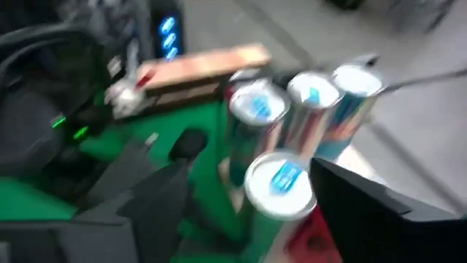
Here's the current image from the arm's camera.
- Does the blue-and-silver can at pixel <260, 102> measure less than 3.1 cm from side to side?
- Nope.
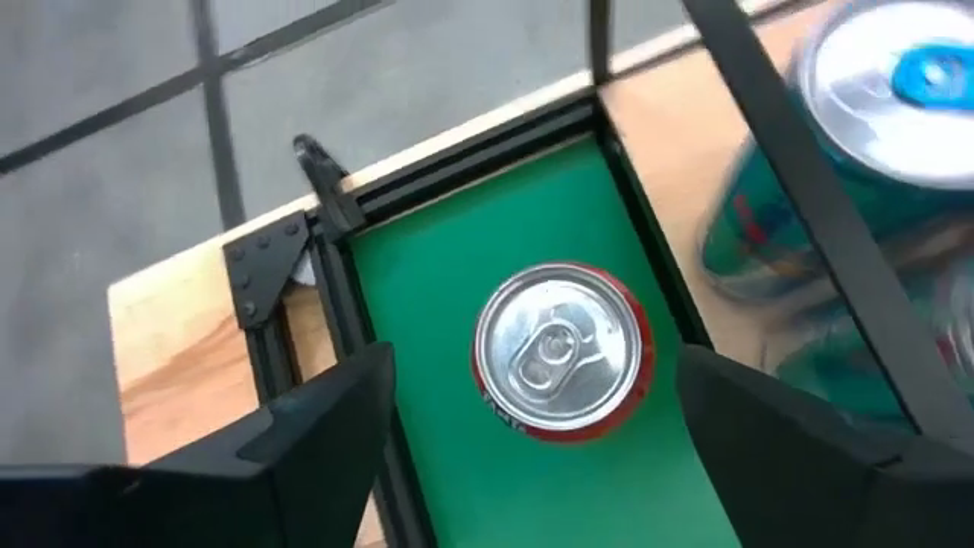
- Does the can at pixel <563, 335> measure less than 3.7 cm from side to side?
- Nope.
